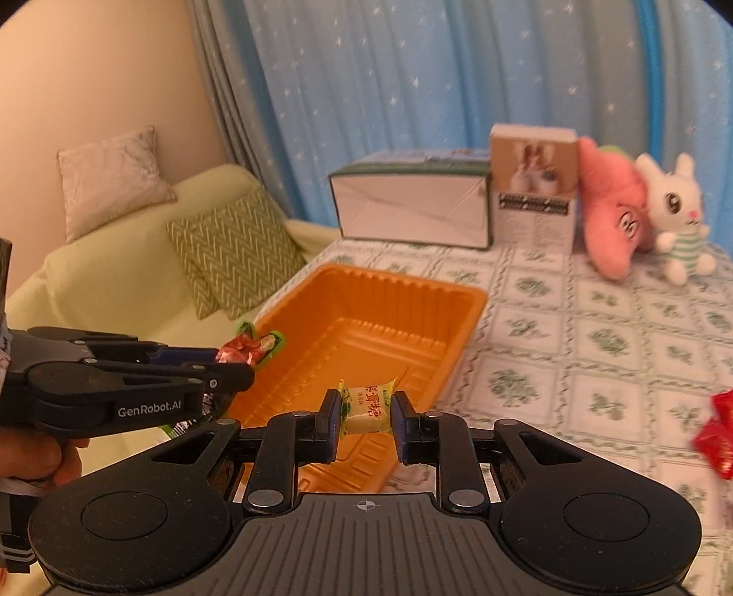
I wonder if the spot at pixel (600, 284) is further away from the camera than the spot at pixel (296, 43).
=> no
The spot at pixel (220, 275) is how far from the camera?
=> roughly 1093 mm
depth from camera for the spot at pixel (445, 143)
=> roughly 784 mm
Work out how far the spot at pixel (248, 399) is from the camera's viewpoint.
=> roughly 341 mm
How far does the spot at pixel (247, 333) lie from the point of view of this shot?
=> roughly 244 mm
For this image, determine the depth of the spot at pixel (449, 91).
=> roughly 689 mm
